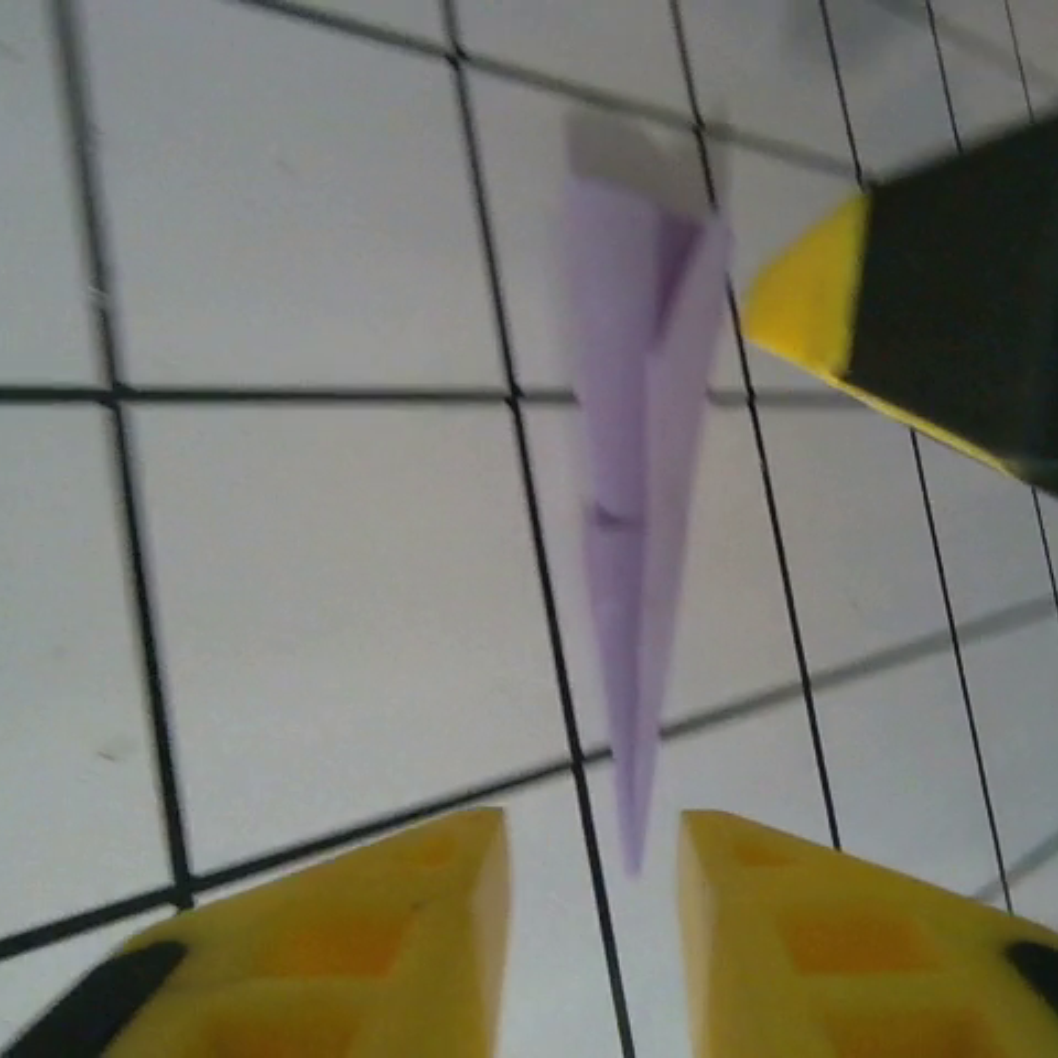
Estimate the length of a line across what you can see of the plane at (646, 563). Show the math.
Physical span ≈ 19.5 cm
Edge pixels: (646, 195), (646, 816)
Span in pixels = 816 - 195 = 621 px
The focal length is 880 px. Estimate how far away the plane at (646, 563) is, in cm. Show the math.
Distance = focal length * physical span / span in pixels = 880 * 19.5 / 621 = 27.6 cm
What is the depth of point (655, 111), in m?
0.296
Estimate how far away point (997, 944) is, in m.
0.064
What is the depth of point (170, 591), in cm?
17.8
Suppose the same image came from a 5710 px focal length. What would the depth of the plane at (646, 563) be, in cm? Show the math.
Distance = focal length * physical span / span in pixels = 5710 * 19.5 / 621 = 179.3 cm
